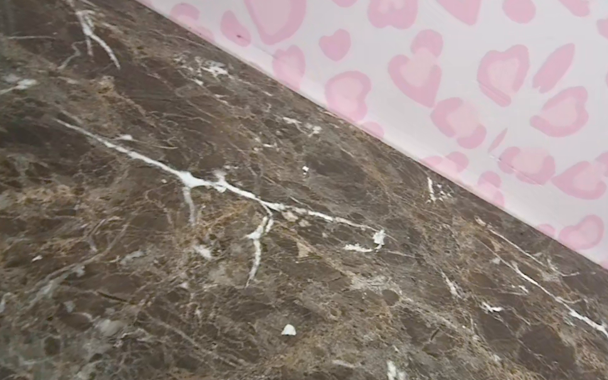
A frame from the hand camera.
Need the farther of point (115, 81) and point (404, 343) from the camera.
point (115, 81)
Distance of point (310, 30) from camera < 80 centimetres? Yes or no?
Yes.
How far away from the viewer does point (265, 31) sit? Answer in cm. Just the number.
53.3
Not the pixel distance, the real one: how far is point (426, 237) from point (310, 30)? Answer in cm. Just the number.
25.9
